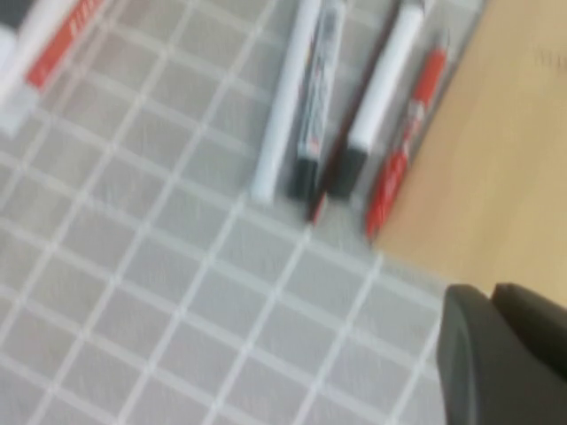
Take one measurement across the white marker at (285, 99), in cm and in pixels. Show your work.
Actual size ≈ 1.5 cm
Endpoints: (275, 97), (297, 103)
Size in pixels = √((297 - 275)² + (103 - 97)²) = 23 px
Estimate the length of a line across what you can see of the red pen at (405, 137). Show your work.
Actual size ≈ 14.3 cm
Endpoints: (367, 238), (444, 35)
Size in pixels = √((444 - 367)² + (238 - 35)²) = 217 px
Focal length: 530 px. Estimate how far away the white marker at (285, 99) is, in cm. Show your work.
Distance = focal length · actual size / size in pixels = 530 · 1.5 / 23 = 34.6 cm
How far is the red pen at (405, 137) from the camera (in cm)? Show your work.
Distance = focal length · actual size / size in pixels = 530 · 14.3 / 217 = 34.9 cm
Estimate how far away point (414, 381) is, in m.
0.318
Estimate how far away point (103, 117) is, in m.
0.361
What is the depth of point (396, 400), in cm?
31.7
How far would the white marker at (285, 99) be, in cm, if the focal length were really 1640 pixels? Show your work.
Distance = focal length · actual size / size in pixels = 1640 · 1.5 / 23 = 107.0 cm
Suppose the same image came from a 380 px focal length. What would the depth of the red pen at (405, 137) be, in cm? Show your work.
Distance = focal length · actual size / size in pixels = 380 · 14.3 / 217 = 25.0 cm
